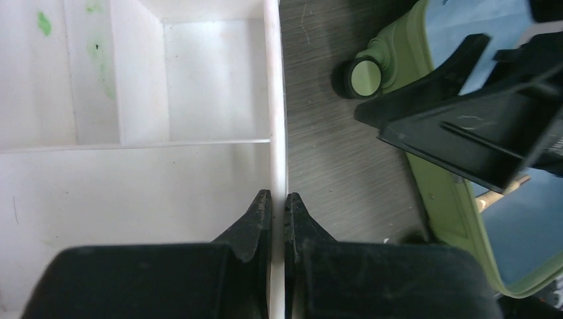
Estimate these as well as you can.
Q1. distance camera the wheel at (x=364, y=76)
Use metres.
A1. 0.374 m.

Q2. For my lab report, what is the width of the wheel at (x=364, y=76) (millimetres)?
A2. 68 mm.

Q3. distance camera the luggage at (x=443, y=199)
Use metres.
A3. 0.398 m.

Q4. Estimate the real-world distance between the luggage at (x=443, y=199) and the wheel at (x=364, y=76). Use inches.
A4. 8.0 in.

